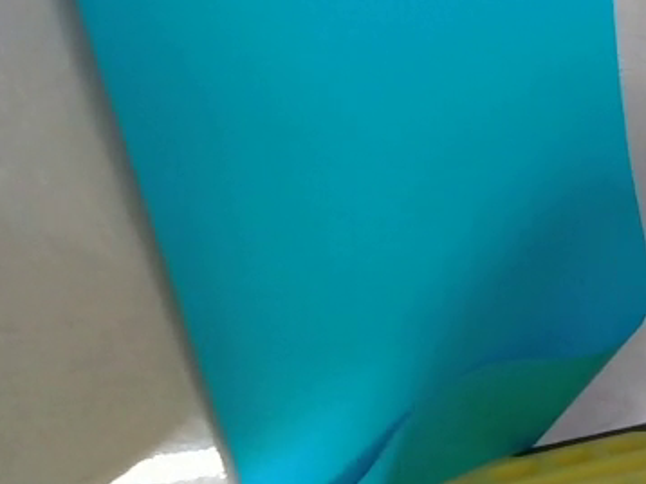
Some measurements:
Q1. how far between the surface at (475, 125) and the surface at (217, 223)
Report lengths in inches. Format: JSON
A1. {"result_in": 2.0}

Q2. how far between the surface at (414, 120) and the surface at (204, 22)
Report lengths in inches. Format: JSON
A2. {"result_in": 1.5}

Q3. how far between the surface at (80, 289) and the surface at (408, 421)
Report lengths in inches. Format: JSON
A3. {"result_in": 2.7}

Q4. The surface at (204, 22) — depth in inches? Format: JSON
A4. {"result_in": 3.5}

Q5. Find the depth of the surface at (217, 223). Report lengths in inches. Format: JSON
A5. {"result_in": 3.8}

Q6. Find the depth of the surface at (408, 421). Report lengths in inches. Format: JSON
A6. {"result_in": 5.1}

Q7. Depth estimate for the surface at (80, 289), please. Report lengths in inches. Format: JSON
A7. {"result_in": 3.4}

